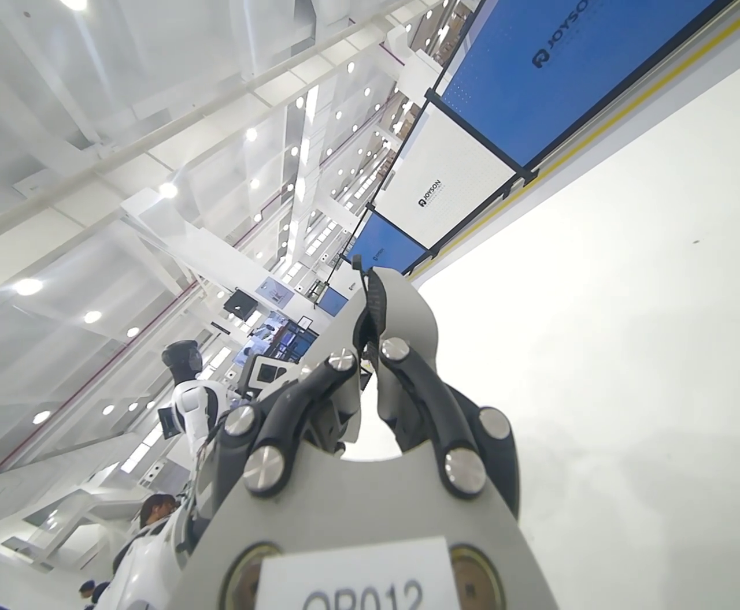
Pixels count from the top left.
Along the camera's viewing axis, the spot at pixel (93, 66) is 334.5 centimeters out.
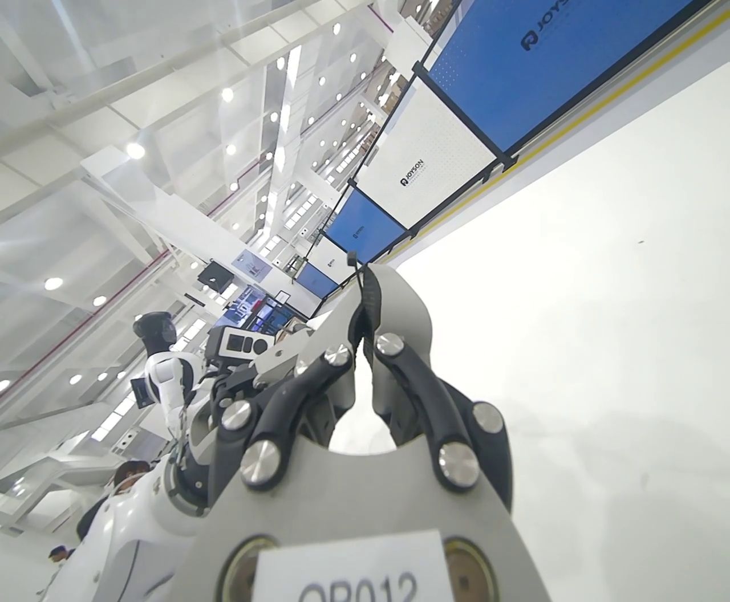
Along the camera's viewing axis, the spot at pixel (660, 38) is 138.1 centimeters out.
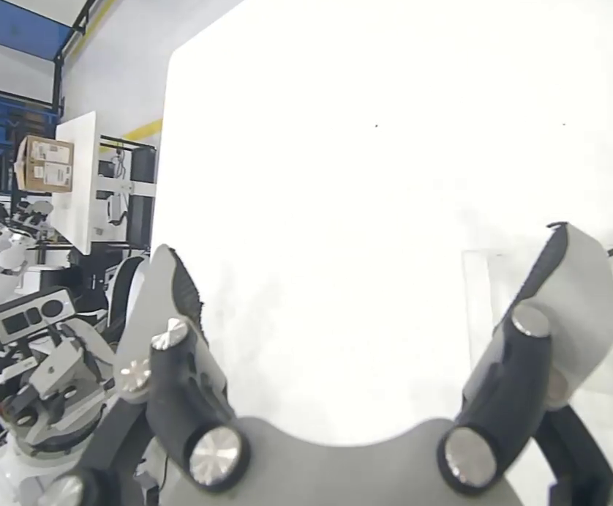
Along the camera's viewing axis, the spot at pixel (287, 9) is 39.9 centimeters out.
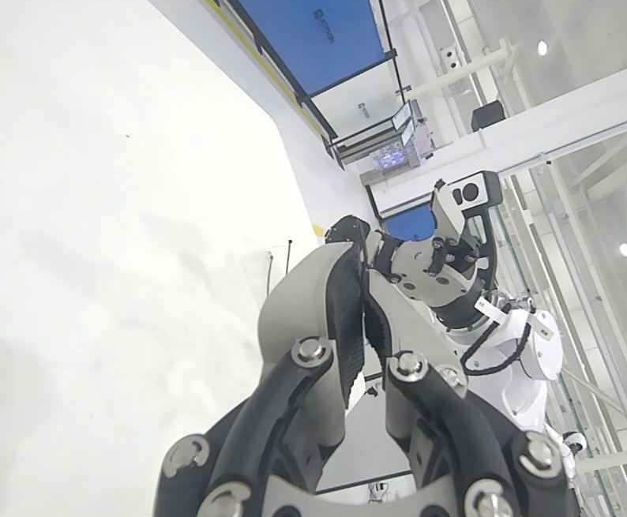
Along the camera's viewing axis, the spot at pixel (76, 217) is 27.0 centimeters out.
